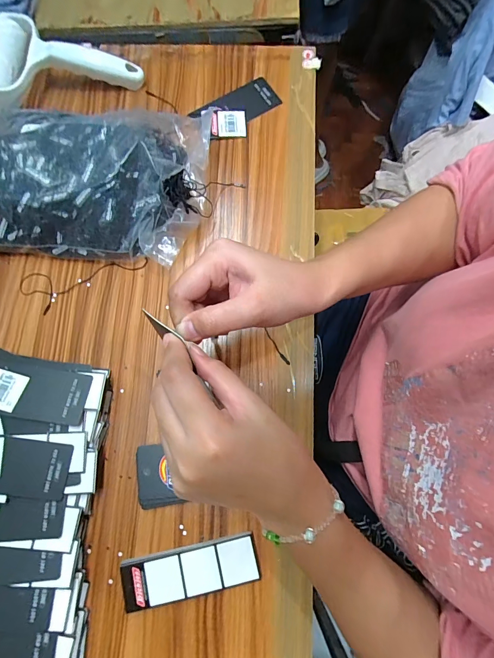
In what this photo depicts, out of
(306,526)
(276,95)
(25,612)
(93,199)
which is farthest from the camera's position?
(276,95)

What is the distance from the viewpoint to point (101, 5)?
0.49 metres

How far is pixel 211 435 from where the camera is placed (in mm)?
159

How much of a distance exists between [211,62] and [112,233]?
282 millimetres

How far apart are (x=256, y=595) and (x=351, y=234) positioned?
81.7 centimetres

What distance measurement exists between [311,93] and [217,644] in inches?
23.73

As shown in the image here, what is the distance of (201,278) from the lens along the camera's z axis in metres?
0.21

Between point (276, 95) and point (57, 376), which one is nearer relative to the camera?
point (57, 376)

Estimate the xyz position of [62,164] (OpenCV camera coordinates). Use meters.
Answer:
(-0.193, -0.169, 0.351)

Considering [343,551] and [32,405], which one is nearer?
[343,551]

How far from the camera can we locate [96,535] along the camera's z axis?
0.964ft

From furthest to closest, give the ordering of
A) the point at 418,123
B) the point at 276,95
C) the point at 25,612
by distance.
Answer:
the point at 418,123, the point at 276,95, the point at 25,612

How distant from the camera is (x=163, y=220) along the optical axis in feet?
1.12

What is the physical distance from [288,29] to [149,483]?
0.57 metres

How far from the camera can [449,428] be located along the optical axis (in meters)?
0.24

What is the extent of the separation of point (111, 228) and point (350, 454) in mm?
359

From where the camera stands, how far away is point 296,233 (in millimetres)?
385

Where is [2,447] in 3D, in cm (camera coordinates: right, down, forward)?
(-21.9, 10.6, 28.5)

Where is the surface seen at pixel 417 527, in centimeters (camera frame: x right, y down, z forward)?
(12.1, 14.3, 23.1)

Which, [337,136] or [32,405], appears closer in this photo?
[32,405]

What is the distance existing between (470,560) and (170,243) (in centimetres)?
35.2

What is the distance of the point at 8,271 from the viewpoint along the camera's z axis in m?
0.37

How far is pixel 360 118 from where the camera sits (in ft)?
5.30
